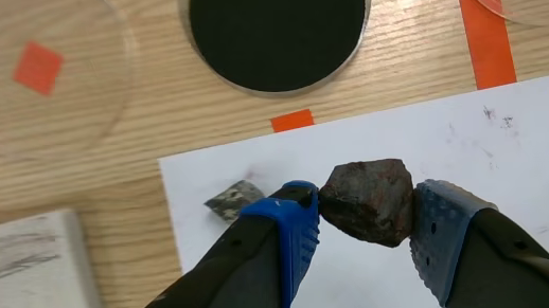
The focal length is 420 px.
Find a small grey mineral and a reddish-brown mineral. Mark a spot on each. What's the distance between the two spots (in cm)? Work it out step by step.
Small grey mineral: pixel (236, 199), depth: about 18.1 cm
Reddish-brown mineral: pixel (369, 201), depth: about 13.2 cm
Difference across the image: about 5.3 cm
Depth difference = 18.1 - 13.2 = 4.9 cm
Straight-line distance = sqrt(difference across the image^2 + depth difference^2) = sqrt(5.3^2 + 4.9^2) = 7.2 cm
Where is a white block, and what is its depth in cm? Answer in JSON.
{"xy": [35, 296], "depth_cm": 19.0}
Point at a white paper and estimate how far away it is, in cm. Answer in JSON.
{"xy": [538, 207], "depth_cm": 20.6}
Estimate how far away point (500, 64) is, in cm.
20.5
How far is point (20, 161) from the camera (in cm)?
20.1
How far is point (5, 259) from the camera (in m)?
0.19
